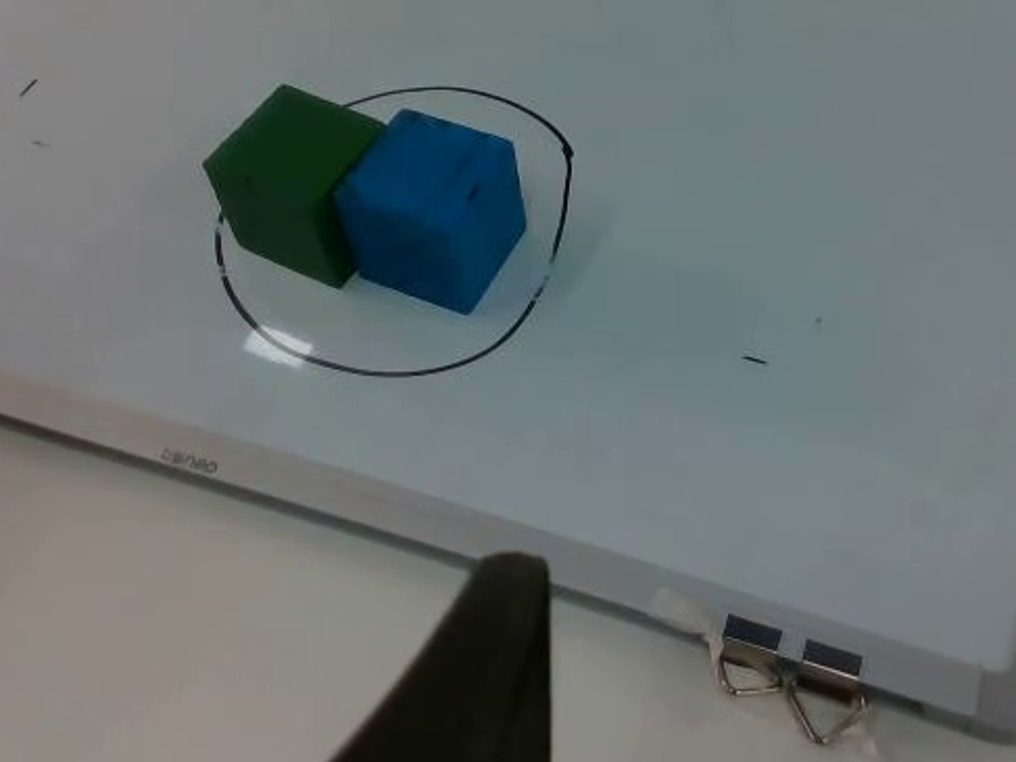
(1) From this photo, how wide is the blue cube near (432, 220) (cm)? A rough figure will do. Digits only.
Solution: 7
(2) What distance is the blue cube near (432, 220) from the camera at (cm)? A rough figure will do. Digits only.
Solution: 46
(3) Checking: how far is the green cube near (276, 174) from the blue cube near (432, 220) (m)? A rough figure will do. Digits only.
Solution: 0.07
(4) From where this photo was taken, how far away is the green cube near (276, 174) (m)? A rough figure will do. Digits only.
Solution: 0.47
